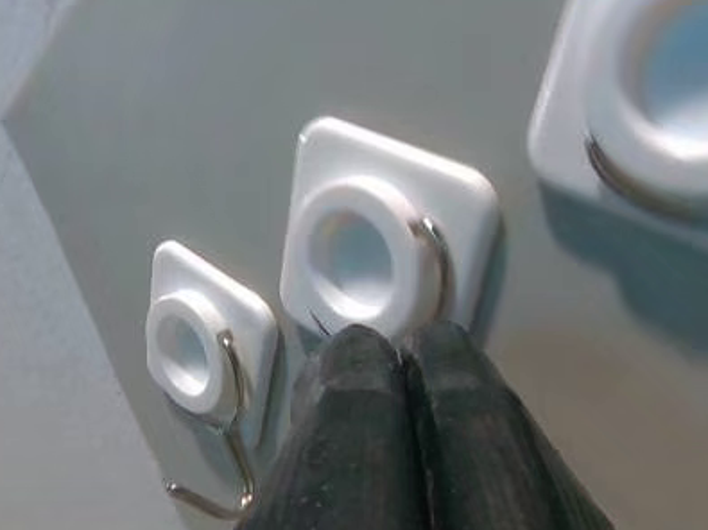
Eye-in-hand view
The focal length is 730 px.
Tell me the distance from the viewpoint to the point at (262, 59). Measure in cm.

14.4 cm

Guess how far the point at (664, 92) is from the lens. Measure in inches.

3.5 in

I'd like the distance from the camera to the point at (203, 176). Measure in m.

0.165 m

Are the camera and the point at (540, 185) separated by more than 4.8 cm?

yes

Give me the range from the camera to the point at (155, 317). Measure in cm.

18.0 cm

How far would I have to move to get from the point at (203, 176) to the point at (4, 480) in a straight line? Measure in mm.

235 mm

